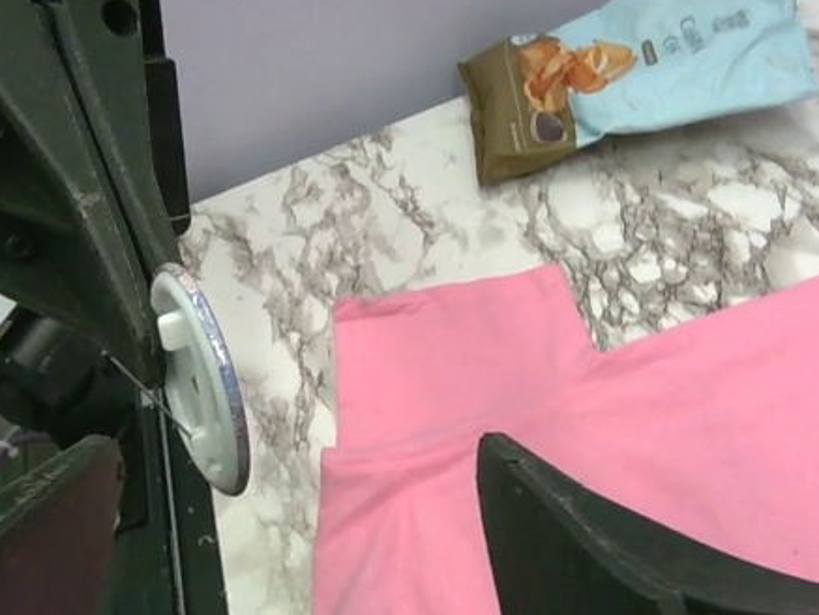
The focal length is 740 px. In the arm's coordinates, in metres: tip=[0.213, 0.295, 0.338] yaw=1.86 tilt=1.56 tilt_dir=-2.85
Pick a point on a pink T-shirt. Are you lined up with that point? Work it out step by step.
Pink T-shirt: pixel (752, 426)
Spot straight below the gripper: (295, 451)
Error right in the picture ≈ 0.196 m
Error up in the picture ≈ 0.172 m
Picture right, in the arm's axes = (cos(yaw), sin(yaw)) = (cos(1.86), sin(1.86)) = (-0.285, 0.958)
Picture up, in the arm's axes = (-sin(yaw), cos(yaw)) = (-0.958, -0.285)
Move = error right · picture right + error up · picture up = 0.196 · (-0.285, 0.958) + 0.172 · (-0.958, -0.285) = (-0.221, 0.139) m
Target = tip + move = (0.213, 0.295) + (-0.221, 0.139) = (-0.008, 0.434) m
Length of the move = √((-0.221)² + 0.139²) = 0.261 m
Lined up (within 0.02 m)? 0.261 ≥ 0.02, so no
